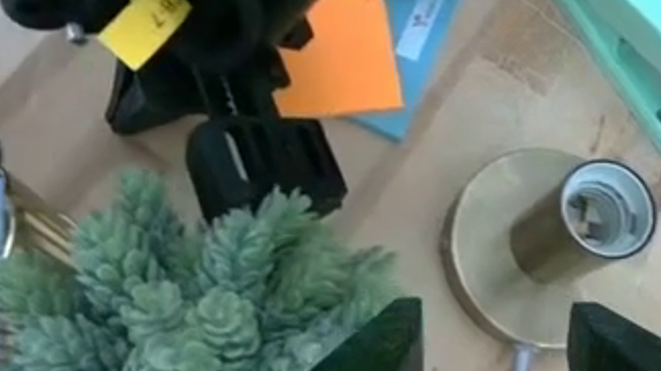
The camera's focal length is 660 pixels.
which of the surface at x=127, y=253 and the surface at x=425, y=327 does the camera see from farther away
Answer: the surface at x=425, y=327
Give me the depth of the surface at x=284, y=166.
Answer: approx. 22.4 centimeters
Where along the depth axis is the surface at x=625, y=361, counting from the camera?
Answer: approx. 7.6 centimeters
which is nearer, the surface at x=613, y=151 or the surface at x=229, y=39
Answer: the surface at x=229, y=39
